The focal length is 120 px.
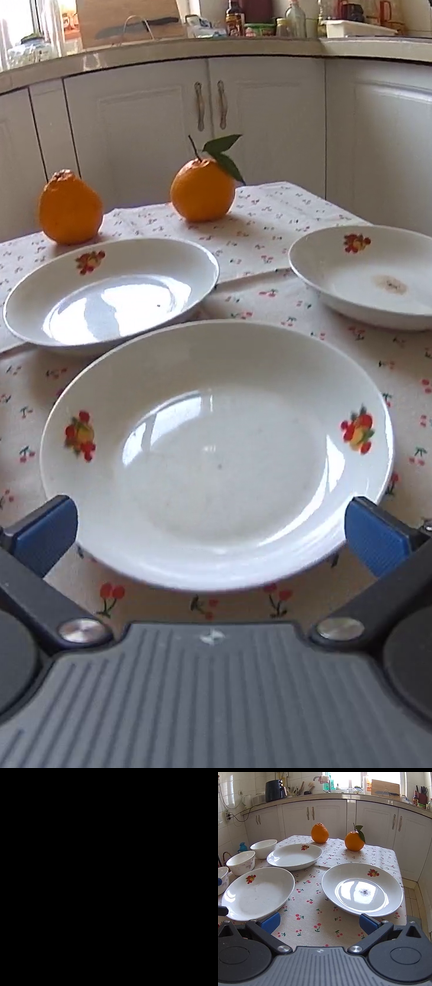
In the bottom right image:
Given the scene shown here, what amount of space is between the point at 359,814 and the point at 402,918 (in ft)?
3.343

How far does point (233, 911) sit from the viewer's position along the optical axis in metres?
0.202

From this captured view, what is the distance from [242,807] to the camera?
4.419 ft

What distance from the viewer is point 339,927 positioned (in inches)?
7.94

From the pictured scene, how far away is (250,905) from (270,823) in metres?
1.487

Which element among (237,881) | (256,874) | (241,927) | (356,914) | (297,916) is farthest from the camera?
(256,874)

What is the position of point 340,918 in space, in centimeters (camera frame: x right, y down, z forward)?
(2.8, 7.3, 21.7)

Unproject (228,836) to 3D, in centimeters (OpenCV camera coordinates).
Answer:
(-141.1, -66.0, 132.2)

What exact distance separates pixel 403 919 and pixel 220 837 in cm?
203.9

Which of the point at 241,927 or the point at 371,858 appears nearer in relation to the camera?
the point at 241,927

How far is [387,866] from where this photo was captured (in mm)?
389

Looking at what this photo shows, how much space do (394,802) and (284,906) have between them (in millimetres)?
1076

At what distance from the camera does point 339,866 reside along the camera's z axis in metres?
0.314

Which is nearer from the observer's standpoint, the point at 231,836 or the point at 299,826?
the point at 299,826

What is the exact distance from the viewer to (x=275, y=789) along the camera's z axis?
1104 millimetres

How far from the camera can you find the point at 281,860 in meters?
0.407

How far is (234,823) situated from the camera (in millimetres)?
1332

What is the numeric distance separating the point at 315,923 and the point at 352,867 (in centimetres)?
18.2

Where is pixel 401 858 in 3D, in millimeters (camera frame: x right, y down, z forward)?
(744, -202, 1014)

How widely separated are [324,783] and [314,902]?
59.53 inches

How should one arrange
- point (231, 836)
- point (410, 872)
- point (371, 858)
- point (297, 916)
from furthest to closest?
point (231, 836) > point (410, 872) > point (371, 858) > point (297, 916)

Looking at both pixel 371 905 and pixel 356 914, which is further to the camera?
pixel 371 905

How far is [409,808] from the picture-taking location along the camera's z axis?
710 mm
